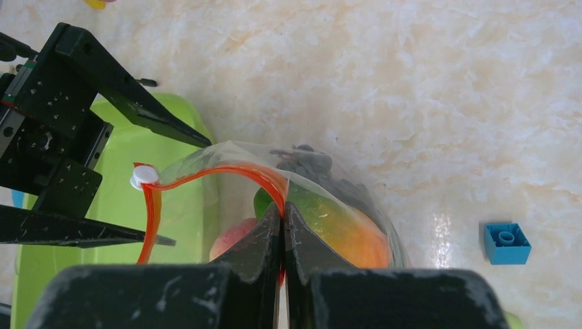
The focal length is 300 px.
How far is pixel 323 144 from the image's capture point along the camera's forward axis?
39.0 cm

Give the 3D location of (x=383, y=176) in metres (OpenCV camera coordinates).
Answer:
(0.113, 0.012, 0.364)

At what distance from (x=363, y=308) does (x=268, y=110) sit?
40.1cm

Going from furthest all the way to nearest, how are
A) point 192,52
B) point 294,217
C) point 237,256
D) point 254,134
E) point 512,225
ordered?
point 192,52
point 254,134
point 512,225
point 294,217
point 237,256

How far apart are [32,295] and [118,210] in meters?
0.15

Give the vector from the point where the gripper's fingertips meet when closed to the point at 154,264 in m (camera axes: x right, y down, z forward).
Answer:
(-0.011, -0.010, -0.116)

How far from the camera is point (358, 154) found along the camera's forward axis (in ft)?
1.23

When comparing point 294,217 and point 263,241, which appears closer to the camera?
point 263,241

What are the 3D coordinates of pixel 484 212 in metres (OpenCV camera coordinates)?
(0.216, 0.051, 0.329)

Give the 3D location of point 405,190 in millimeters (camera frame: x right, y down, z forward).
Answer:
(136, 29, 355)

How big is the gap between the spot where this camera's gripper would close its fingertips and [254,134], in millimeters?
281

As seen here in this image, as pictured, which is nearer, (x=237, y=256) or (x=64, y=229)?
(x=237, y=256)

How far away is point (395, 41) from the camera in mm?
386

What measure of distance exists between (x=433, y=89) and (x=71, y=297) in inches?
15.86

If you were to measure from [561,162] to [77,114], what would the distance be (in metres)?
0.46

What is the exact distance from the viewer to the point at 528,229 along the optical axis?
12.42 inches

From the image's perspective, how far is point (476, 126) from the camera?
0.34 meters

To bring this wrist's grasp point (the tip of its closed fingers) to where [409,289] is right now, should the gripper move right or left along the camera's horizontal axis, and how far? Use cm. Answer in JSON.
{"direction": "right", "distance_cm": 1.7}

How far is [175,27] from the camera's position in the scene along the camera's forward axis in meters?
0.49

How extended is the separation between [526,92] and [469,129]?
0.242 feet

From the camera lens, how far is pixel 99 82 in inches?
7.78

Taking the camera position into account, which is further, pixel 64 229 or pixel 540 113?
pixel 540 113

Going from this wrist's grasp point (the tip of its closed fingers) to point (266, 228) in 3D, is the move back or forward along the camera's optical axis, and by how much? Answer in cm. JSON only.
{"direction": "back", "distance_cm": 4.3}

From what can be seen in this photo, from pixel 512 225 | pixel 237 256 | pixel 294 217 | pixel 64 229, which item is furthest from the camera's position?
pixel 512 225

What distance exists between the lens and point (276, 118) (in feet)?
1.35

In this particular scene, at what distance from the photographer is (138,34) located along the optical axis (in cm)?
50.6

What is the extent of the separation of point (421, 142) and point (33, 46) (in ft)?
2.38
